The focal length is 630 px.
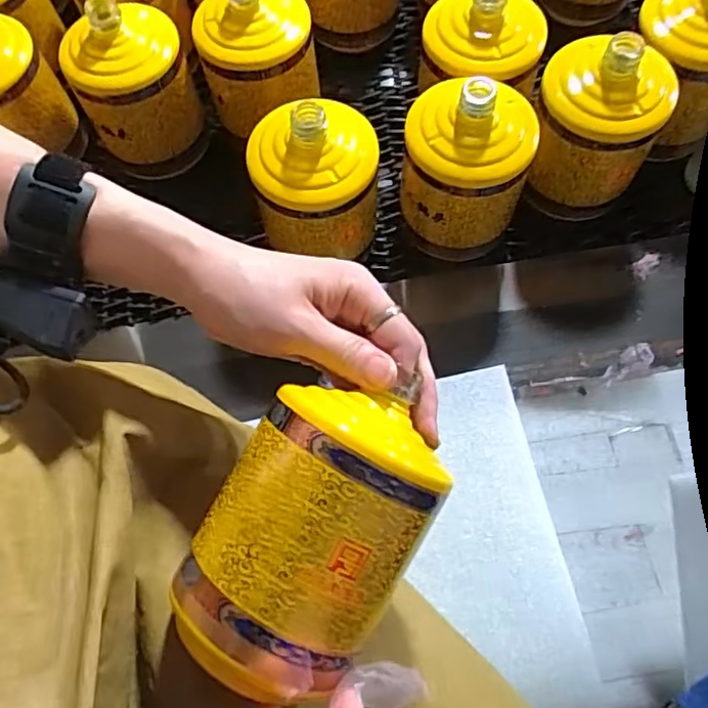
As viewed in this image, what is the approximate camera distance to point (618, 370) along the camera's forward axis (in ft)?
1.704

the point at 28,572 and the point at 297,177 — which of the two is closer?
the point at 28,572

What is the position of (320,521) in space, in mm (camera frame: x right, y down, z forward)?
(-14, 71, 269)

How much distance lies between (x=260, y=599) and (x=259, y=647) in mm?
20

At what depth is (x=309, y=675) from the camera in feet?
0.894

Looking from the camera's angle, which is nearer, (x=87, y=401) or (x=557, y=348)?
(x=87, y=401)

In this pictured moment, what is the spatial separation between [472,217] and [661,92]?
16.7cm

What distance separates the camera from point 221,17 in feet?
1.640

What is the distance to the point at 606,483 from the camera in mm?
491

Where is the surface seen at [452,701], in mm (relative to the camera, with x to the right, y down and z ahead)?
(57, 202, 369)

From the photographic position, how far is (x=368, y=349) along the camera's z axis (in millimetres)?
310

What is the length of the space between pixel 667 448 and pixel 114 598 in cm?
41.0

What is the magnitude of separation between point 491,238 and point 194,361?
0.279 m

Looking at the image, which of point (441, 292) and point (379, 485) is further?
point (441, 292)

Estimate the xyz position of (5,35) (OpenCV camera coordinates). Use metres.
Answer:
(-0.296, -0.271, 0.523)

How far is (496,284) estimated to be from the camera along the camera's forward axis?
1.856ft

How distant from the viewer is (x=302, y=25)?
51.8 centimetres

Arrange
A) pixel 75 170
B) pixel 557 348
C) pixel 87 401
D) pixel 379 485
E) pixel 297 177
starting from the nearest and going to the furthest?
pixel 379 485 < pixel 75 170 < pixel 87 401 < pixel 297 177 < pixel 557 348

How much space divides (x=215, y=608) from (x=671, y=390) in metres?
0.400

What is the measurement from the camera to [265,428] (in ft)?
0.962

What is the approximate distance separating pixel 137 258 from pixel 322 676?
0.215m

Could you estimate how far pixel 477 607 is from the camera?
458 millimetres

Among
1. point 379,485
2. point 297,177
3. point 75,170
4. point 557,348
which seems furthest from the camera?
point 557,348
